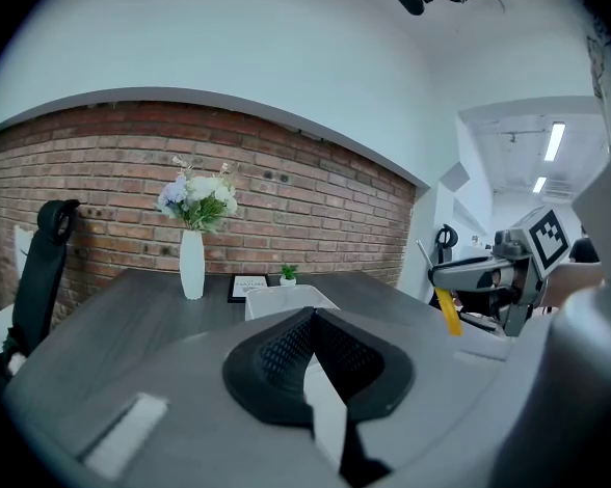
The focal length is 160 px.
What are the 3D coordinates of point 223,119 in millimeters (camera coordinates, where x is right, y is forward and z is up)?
(-332, 478, 486)

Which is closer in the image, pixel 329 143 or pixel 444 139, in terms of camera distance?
pixel 329 143

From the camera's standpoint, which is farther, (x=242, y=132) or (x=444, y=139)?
(x=444, y=139)

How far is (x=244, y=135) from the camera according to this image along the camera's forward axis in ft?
1.735

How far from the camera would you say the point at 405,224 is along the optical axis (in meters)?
1.075

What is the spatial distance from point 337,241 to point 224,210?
57.9 centimetres

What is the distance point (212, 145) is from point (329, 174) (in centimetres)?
53.8

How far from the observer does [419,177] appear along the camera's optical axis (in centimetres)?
83.7

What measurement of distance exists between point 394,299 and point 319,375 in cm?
49.7

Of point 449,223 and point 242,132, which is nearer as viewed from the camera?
point 242,132

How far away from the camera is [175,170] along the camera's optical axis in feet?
1.508

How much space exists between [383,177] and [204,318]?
43.88 inches

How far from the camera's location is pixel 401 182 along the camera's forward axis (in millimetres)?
962

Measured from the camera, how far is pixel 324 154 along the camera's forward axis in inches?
27.04

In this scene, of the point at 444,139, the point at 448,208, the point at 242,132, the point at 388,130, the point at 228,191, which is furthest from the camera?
the point at 448,208

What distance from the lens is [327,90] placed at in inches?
18.74

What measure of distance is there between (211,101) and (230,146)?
0.620 ft

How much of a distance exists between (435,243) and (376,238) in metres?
0.539

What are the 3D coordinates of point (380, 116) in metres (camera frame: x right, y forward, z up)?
(0.382, 0.606, 0.650)

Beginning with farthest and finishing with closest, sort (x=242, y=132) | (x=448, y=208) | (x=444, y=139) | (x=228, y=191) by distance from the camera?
(x=448, y=208)
(x=444, y=139)
(x=242, y=132)
(x=228, y=191)

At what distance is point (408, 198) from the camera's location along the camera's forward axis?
1.034 metres

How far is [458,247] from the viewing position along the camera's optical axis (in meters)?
1.651

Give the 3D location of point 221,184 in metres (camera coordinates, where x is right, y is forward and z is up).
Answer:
(-0.207, 0.345, 0.144)
